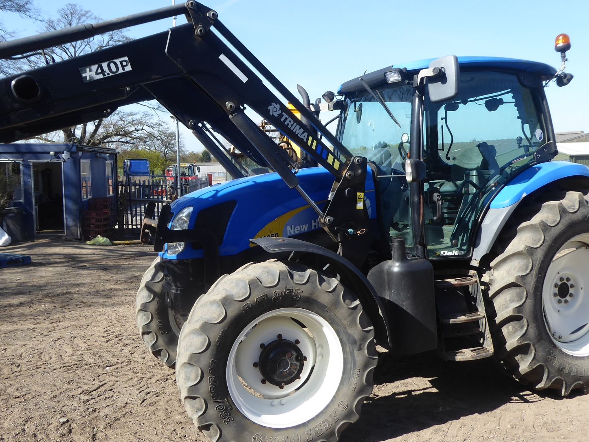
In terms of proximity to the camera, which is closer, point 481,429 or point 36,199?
point 481,429

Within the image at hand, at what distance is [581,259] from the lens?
4.66 m

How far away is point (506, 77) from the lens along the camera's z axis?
4670 millimetres

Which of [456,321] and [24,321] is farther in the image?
[24,321]

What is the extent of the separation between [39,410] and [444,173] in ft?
11.8

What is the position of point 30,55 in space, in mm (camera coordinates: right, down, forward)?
(-1664, -1042, 3500)

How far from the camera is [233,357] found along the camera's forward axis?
3.40 m

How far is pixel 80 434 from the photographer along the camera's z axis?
3.78 metres

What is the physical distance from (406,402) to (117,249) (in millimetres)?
10872

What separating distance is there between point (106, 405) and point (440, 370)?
2.78 meters

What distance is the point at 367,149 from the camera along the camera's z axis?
15.5 ft

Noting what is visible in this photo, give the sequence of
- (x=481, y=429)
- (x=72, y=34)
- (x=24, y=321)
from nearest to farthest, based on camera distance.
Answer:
1. (x=72, y=34)
2. (x=481, y=429)
3. (x=24, y=321)

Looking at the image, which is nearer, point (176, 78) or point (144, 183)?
point (176, 78)

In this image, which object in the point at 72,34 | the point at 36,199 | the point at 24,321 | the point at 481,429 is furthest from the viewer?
the point at 36,199

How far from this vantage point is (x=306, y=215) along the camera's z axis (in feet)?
13.8

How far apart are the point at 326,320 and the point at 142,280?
1.99 m

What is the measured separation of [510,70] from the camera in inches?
183

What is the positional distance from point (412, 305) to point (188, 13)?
239 cm

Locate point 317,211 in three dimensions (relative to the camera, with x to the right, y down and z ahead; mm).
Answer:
(165, -69, 3928)

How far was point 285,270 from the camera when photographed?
11.3ft

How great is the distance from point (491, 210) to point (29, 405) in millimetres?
3838

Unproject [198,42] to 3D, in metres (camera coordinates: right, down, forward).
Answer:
(-0.61, -1.13, 3.50)

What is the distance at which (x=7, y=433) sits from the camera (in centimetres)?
380
